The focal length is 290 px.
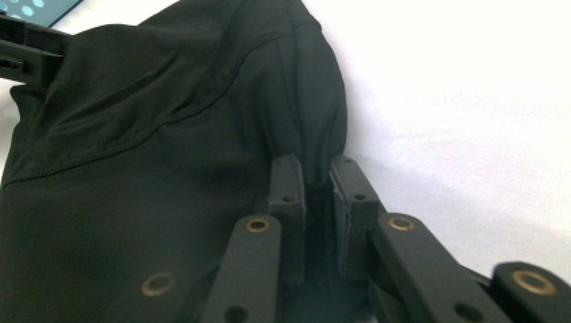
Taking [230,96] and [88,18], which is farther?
[88,18]

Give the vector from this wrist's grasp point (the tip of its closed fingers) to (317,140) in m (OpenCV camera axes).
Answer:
(0.004, -0.014, 0.001)

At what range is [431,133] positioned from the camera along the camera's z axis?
129 mm

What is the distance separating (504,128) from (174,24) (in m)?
0.21

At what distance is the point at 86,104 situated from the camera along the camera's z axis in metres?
0.19

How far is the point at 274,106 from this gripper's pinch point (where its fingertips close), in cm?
3.9

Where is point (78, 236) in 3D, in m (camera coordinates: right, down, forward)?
(-0.100, 0.036, 0.140)

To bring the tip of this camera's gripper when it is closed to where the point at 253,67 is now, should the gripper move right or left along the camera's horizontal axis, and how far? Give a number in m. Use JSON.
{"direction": "left", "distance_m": 0.025}

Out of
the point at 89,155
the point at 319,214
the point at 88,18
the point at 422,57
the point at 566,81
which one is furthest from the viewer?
the point at 88,18

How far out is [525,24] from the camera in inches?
5.37

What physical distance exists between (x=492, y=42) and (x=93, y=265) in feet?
0.69

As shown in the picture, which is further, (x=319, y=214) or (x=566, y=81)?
(x=566, y=81)

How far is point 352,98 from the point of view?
153 millimetres

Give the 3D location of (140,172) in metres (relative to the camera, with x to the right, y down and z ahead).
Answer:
(-0.078, 0.006, 0.158)

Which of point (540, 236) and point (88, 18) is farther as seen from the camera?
point (88, 18)

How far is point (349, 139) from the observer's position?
14.1cm

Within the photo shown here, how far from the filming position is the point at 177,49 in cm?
19.0

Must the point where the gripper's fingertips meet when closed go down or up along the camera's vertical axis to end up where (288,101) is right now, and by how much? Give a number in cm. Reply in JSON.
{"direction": "up", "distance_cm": 3.3}

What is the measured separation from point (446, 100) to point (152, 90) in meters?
0.17

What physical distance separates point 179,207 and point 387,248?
0.10 m

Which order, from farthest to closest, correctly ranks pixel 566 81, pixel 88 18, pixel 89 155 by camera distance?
pixel 88 18
pixel 89 155
pixel 566 81

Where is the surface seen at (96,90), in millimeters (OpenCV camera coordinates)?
(-129, -48, 199)

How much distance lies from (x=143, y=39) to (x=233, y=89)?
91 mm

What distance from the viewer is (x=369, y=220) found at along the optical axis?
0.07 metres

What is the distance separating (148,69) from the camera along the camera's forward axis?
193mm

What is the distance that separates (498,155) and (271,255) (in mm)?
106

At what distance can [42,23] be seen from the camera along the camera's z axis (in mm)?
330
